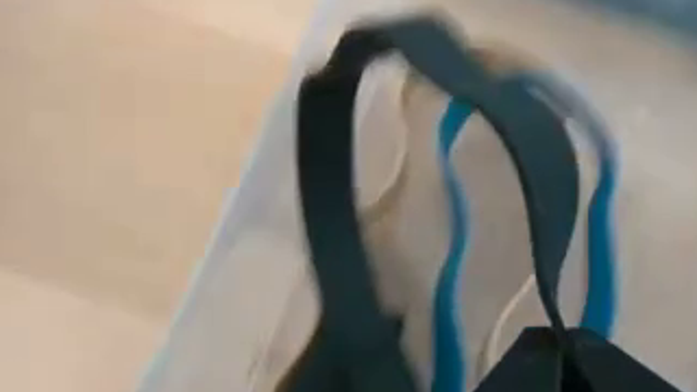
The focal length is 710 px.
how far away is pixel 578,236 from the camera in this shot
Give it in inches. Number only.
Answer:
8.1
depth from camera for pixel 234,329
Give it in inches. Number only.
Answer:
7.9
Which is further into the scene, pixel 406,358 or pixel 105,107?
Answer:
pixel 105,107
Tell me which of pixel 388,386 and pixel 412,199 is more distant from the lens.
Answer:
pixel 412,199
